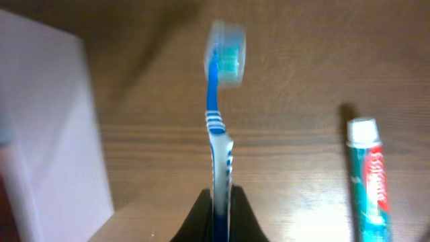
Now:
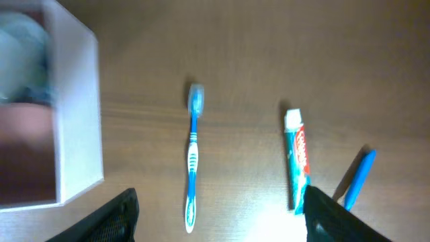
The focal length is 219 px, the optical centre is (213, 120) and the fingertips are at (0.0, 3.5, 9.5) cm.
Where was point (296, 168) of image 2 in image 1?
[367, 202]
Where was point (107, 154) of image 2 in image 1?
[115, 185]
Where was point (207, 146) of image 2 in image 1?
[236, 172]
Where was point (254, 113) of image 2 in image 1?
[300, 124]
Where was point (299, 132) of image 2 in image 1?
[374, 155]
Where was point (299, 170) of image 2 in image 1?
[373, 206]
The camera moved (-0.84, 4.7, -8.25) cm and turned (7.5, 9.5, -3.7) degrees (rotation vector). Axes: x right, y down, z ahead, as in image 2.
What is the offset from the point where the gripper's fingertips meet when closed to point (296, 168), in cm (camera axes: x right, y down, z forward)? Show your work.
Same point in image 1: (367, 202)
Lens distortion: small
With the camera's turn undone = (367, 202) rotated by (-7.5, -9.5, 3.7) degrees = (319, 235)
Parallax in y = 235 - 168 = 67 px
Pixels from centre = 235 - 120 = 115 px
Depth = (focal length · move down - pixels from centre · move ahead) / parallax = (219 · 4.7 - 115 · (-8.25)) / 67 = (1029.3 - (-948.75)) / 67 = 1978.05 / 67 = 29.5 cm
Right of the camera ≈ 11.4 cm
Down from the camera ≈ 6.5 cm
Offset = (right, down, depth) - fingertips = (11.4, 6.5, 29.5) - (0.0, 3.5, 9.5) = (11.4, 3.0, 20.0) cm
Is that point where the fingertips would close? no
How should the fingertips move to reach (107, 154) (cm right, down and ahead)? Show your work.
Same point in image 1: (115, 185)
Lens distortion: small
With the camera's turn undone = (115, 185) rotated by (-7.5, -9.5, 3.7) degrees = (55, 217)
Parallax in y = 217 - 154 = 63 px
Pixels from centre = 217 - 120 = 97 px
Depth = (focal length · move down - pixels from centre · move ahead) / parallax = (219 · 4.7 - 97 · (-8.25)) / 63 = (1029.3 - (-800.25)) / 63 = 1829.55 / 63 = 29.0 cm
Right of the camera = (x - centre x) · depth / focal length = (107 - 213) · 29.0 / 219 = -14.0 cm
Down from the camera = (y - centre y) · depth / focal length = (154 - 120) · 29.0 / 219 = 4.5 cm
Offset = (right, down, depth) - fingertips = (-14.0, 4.5, 29.0) - (0.0, 3.5, 9.5) = (-14.0, 1.0, 19.5) cm
Is that point where the fingertips would close? no
